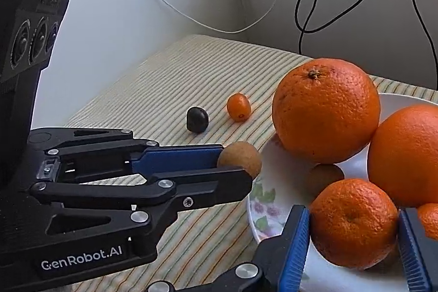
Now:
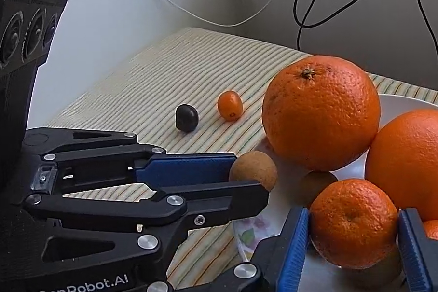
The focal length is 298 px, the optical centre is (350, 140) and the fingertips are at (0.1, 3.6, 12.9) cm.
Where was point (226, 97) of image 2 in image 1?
[235, 99]
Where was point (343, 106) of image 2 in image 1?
[347, 103]
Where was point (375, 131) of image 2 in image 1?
[376, 125]
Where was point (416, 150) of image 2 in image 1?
[412, 140]
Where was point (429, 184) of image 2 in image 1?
[425, 171]
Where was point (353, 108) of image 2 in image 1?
[355, 105]
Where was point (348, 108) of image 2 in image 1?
[351, 104]
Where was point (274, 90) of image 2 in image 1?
[283, 90]
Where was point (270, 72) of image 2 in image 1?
[275, 75]
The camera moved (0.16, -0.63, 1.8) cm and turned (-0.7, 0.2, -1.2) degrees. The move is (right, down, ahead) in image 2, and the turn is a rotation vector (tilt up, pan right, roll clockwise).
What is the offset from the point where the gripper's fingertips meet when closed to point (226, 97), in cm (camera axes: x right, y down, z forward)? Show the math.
Match in image 1: (235, 99)
Lens distortion: too large to triangulate
Depth: about 25.3 cm
Right of the camera: about -11.3 cm
Down from the camera: about -3.9 cm
Offset = (right, down, depth) - fingertips = (-11.3, -3.9, 25.3) - (0.1, 3.6, 12.9) = (-11.4, -7.5, 12.4) cm
Would closing now pinch that exact spot? no
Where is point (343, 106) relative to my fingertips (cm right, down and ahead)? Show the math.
Match in image 1: (347, 103)
Lens distortion: small
Without the rotation = (347, 103) rotated by (0.7, -0.2, 1.2) degrees = (347, 99)
Parallax in y = 99 - 106 = -7 px, too small to triangulate
Depth: about 15.9 cm
Right of the camera = (x - centre x) * depth / focal length = (343 - 350) * 15.9 / 298 = -0.4 cm
Down from the camera = (y - centre y) * depth / focal length = (106 - 140) * 15.9 / 298 = -1.8 cm
Offset = (right, down, depth) - fingertips = (-0.4, -1.8, 15.9) - (0.1, 3.6, 12.9) = (-0.5, -5.4, 3.0) cm
Would closing now pinch that exact spot? no
